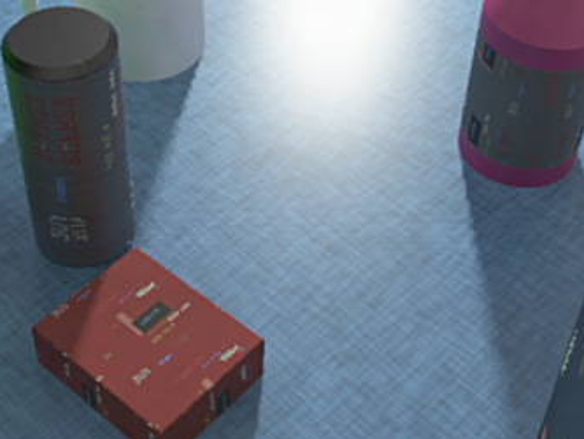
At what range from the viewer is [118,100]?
0.521 meters

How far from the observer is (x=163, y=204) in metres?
0.617

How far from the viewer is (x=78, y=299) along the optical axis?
1.754 ft

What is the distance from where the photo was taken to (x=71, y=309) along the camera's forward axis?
20.88 inches

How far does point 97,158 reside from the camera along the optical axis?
529 mm

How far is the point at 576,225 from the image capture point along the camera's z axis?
617mm

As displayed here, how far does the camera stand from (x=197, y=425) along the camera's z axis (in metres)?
0.513

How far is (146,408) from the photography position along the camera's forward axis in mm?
496
